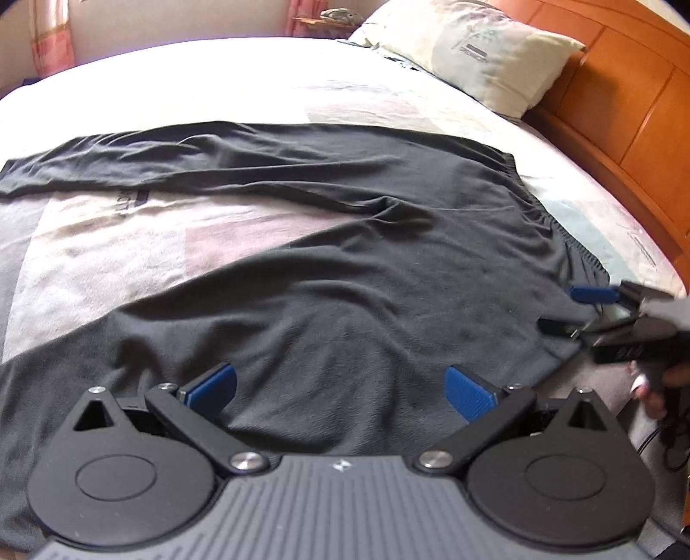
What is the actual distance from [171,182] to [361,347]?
243 mm

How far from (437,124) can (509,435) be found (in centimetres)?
58.2

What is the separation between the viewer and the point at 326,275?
0.24 m

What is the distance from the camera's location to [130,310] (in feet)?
0.61

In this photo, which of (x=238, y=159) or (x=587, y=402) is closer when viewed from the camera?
(x=587, y=402)

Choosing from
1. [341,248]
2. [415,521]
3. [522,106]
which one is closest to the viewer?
[415,521]

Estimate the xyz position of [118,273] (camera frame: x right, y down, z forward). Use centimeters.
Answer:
(-17.5, -1.4, 20.8)

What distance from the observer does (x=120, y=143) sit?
31.6 centimetres

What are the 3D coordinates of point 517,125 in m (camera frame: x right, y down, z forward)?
(0.478, -0.452, 0.696)

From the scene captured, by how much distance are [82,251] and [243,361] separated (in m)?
0.18

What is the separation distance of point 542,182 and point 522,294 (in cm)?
33.3

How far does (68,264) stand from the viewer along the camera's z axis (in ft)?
0.66

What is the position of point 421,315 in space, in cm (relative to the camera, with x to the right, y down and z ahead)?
(6.0, 1.8, 23.4)

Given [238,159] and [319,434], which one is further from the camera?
[238,159]

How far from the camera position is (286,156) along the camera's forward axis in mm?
347

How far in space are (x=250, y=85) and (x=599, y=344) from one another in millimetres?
652

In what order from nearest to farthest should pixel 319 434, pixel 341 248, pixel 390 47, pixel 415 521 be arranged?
pixel 415 521 < pixel 319 434 < pixel 341 248 < pixel 390 47

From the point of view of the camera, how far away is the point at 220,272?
0.21 metres

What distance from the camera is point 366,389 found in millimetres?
187

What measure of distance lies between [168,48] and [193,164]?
107.0 cm

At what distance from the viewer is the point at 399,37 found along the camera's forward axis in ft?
2.88

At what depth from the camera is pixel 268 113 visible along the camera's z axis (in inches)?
16.65

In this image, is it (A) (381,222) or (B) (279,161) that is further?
(B) (279,161)
